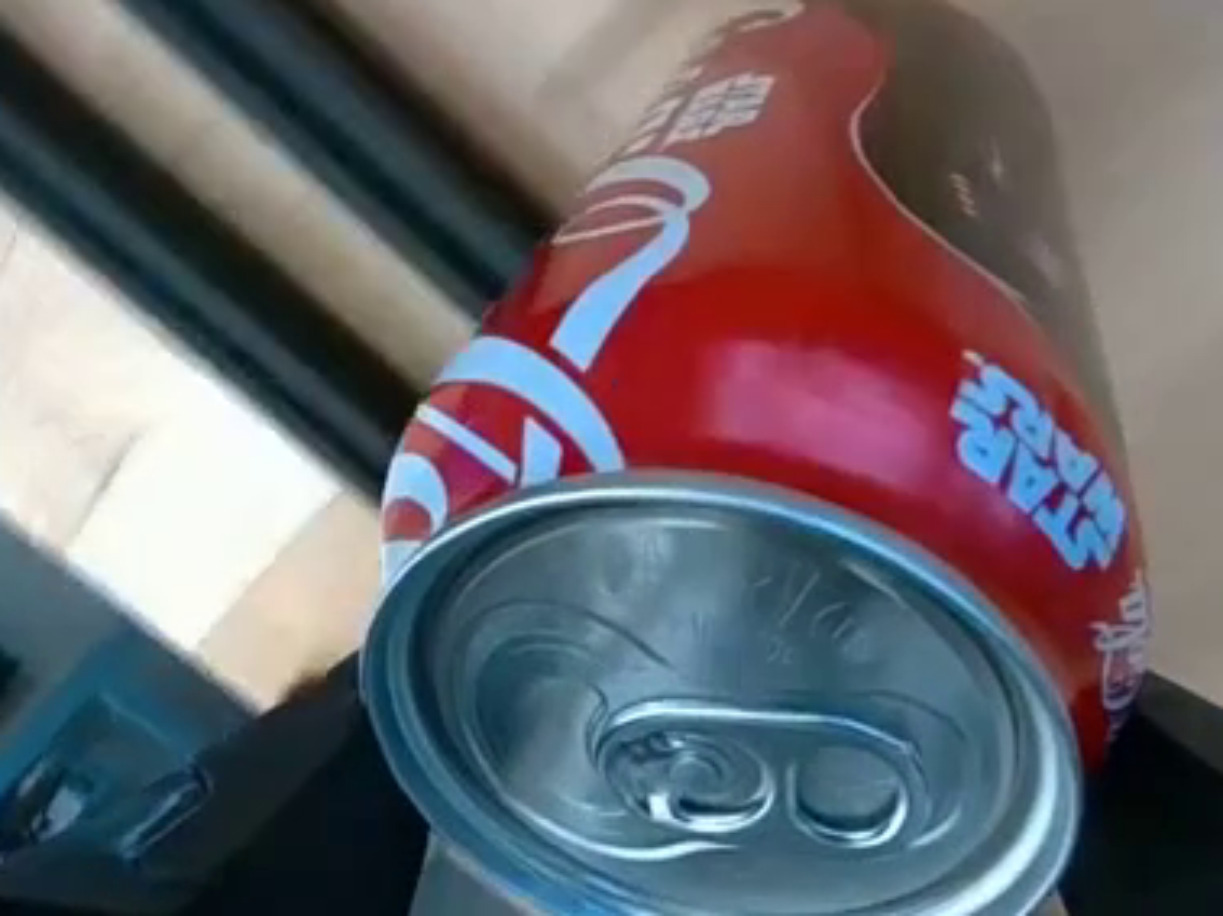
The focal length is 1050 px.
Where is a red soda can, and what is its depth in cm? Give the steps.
Pixel: (755, 645)
Opposite edges: (469, 346), (1145, 623)
Size in the image = √((1145 - 469)² + (623 - 346)²) = 731 px
Actual size ≈ 5.4 cm
Depth = focal length · actual size / size in the image = 1050 · 5.4 / 731 = 7.8 cm
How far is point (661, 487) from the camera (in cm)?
6.8
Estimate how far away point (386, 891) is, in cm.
8.8
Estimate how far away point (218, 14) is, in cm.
18.3
